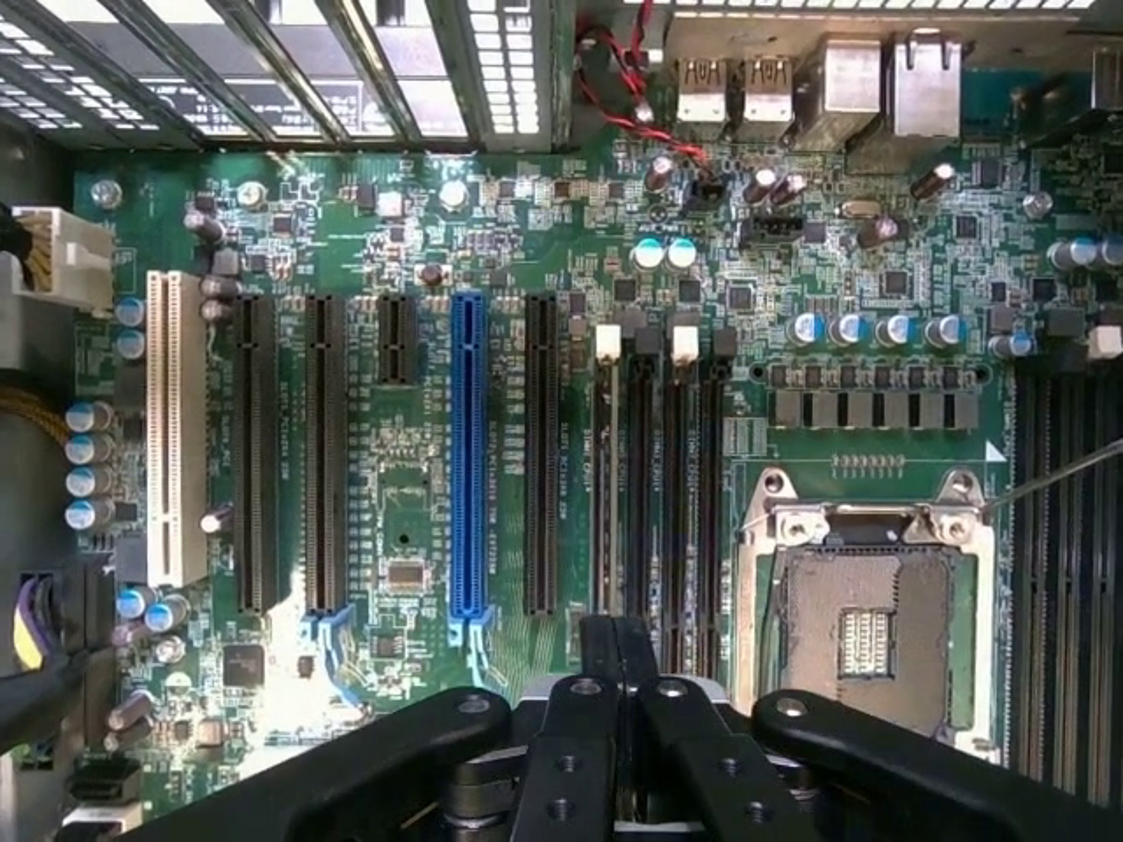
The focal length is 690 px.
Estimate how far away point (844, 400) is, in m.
0.197
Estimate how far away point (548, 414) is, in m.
0.197
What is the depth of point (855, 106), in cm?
17.3
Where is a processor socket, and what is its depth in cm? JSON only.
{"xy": [869, 625], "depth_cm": 20.1}
